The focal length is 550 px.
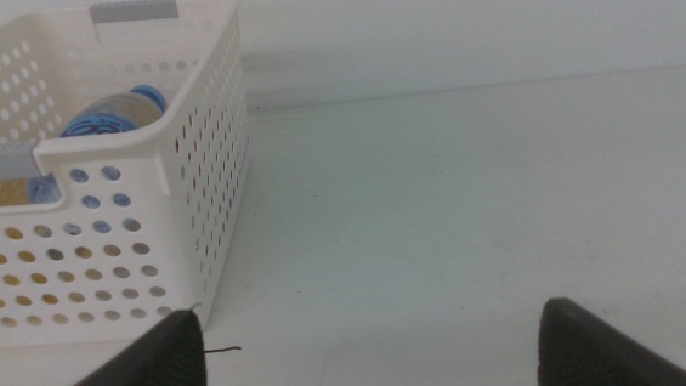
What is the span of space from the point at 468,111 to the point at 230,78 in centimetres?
26.9

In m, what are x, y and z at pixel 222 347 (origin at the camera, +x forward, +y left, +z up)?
(0.325, 0.071, -0.091)

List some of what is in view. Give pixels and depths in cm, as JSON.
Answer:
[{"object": "bottle", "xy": [118, 109], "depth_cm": 37.6}, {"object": "dustbin", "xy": [215, 165], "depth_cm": 36.7}]

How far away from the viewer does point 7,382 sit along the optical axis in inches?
12.47

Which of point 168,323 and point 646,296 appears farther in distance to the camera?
point 646,296

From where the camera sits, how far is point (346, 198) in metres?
0.451

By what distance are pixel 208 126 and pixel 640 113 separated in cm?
42.3

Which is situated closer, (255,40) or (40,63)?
(40,63)

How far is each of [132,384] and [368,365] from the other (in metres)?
0.233

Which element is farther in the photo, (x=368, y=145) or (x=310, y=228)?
(x=368, y=145)

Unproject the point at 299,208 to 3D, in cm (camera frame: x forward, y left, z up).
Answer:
(44.5, 3.5, -1.2)

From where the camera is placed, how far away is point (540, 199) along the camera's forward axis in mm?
424

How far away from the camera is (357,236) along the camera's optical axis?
406 millimetres

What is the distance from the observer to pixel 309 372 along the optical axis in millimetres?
304

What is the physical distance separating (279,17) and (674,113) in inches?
15.86

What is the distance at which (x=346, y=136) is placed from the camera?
54.9cm

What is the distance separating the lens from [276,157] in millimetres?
524

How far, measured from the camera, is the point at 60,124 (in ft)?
1.556
